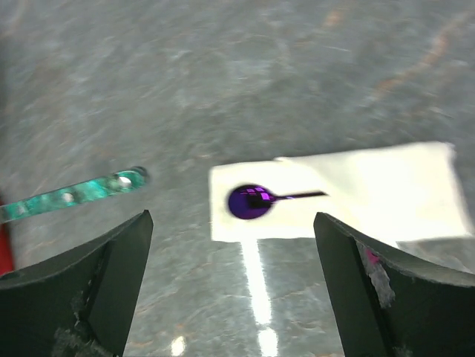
The cloth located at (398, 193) is on the left or the right of the end effector?

right

Given the gripper's current pointing direction, how far ahead of the fingertips is the cloth in inches?

3.3 inches

